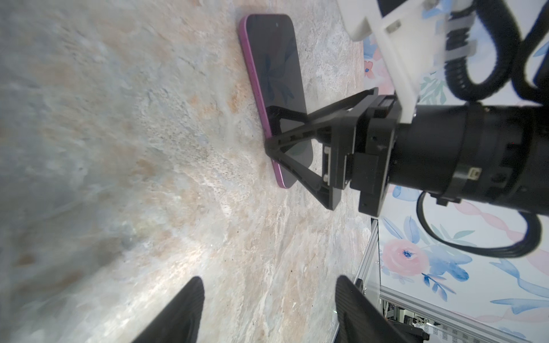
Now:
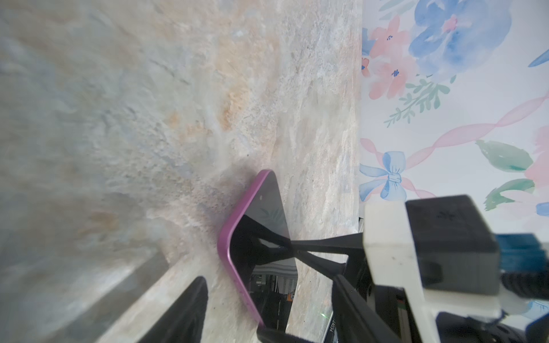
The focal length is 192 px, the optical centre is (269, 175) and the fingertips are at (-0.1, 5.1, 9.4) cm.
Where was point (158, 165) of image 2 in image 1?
[182, 133]
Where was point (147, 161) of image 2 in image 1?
[175, 128]
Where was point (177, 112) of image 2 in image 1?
[196, 95]
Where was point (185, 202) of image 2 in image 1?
[202, 165]
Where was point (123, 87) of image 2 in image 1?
[160, 74]
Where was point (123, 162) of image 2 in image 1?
[159, 127]
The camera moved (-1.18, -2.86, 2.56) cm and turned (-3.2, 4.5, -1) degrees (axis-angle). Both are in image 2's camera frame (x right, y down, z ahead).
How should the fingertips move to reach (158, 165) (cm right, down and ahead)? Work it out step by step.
In image 1: (182, 133)
Lens distortion: small, but non-square pixels can throw off triangulation
Depth by eye ≈ 9.1 cm
Right of the camera = (x - centre x) × depth / focal length = (158 - 269) × 9.1 / 192 = -5.3 cm
Down from the camera = (y - centre y) × depth / focal length = (165 - 175) × 9.1 / 192 = -0.5 cm
From the fingertips = (right, down, depth) - fingertips = (-5.3, -0.5, 9.1) - (-0.1, 5.1, 9.4) = (-5.2, -5.6, -0.3) cm
Between the fingers? no
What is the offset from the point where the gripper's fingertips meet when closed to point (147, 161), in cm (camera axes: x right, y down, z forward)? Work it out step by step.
In image 1: (175, 128)
Lens distortion: small, but non-square pixels can throw off triangulation
Depth by eye ≈ 8.7 cm
Right of the camera = (x - centre x) × depth / focal length = (147 - 269) × 8.7 / 192 = -5.5 cm
Down from the camera = (y - centre y) × depth / focal length = (161 - 175) × 8.7 / 192 = -0.6 cm
From the fingertips = (right, down, depth) - fingertips = (-5.5, -0.6, 8.7) - (-0.1, 5.1, 9.4) = (-5.4, -5.7, -0.7) cm
Between the fingers? no
